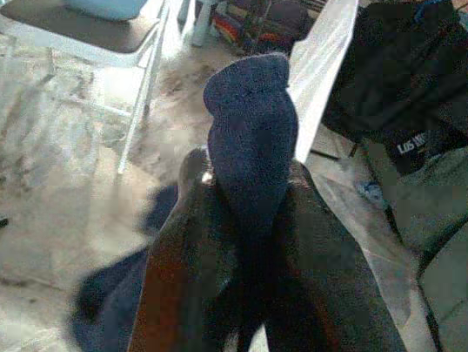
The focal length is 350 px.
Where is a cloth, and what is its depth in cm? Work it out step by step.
Position in the image: (252, 145)
Edges: (246, 57), (261, 236)
Apparent size = sqrt((261 - 246)**2 + (236 - 57)**2) = 180 px
Actual size ~ 3.4 cm
Distance = focal length * actual size / apparent size = 350 * 3.4 / 180 = 6.6 cm
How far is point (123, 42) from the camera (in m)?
0.910
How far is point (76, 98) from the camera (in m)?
1.224
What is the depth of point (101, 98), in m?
1.309
